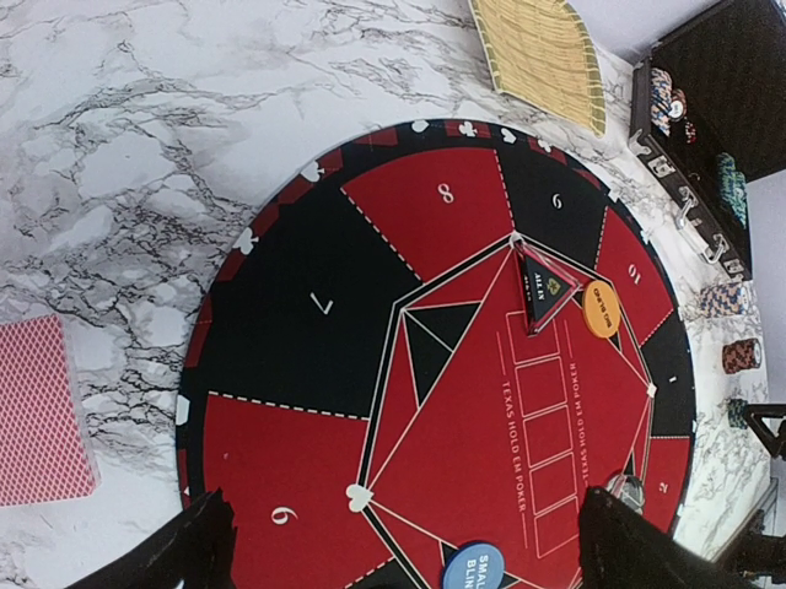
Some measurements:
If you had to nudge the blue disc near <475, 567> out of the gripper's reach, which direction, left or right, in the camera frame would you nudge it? right
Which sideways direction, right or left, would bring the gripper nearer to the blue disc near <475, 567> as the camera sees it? right
